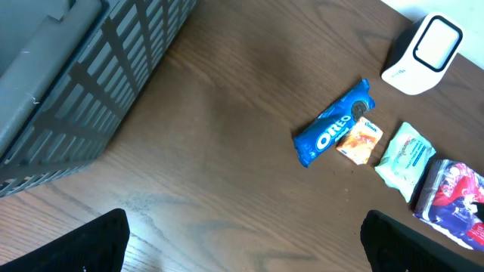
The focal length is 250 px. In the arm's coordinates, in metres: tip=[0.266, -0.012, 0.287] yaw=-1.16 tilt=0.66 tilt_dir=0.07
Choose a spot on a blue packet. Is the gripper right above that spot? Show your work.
Blue packet: pixel (335, 121)
Going straight down, the gripper lands at: (194, 187)
Error right in the picture ≈ 0.227 m
Error up in the picture ≈ 0.110 m
Picture right, in the arm's axes = (cos(yaw), sin(yaw)) = (cos(-1.16), sin(-1.16)) = (0.399, -0.917)
Picture up, in the arm's axes = (-sin(yaw), cos(yaw)) = (0.917, 0.399)
Move = error right * picture right + error up * picture up = 0.227 * (0.399, -0.917) + 0.110 * (0.917, 0.399) = (0.191, -0.164) m
Target = tip + move = (0.266, -0.012) + (0.191, -0.164) = (0.457, -0.176) m
Length of the move = sqrt(0.191^2 + (-0.164)^2) = 0.252 m
Lined up (within 0.02 m)? 0.252 >= 0.02, so no
